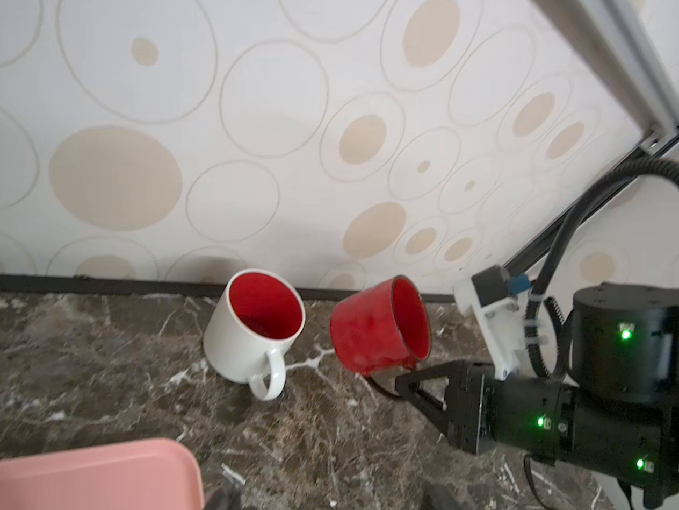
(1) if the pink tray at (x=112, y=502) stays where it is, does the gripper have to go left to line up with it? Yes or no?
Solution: yes
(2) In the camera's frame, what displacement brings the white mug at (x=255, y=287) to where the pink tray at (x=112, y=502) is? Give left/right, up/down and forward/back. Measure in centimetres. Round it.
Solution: left 8 cm, then down 15 cm, then back 12 cm
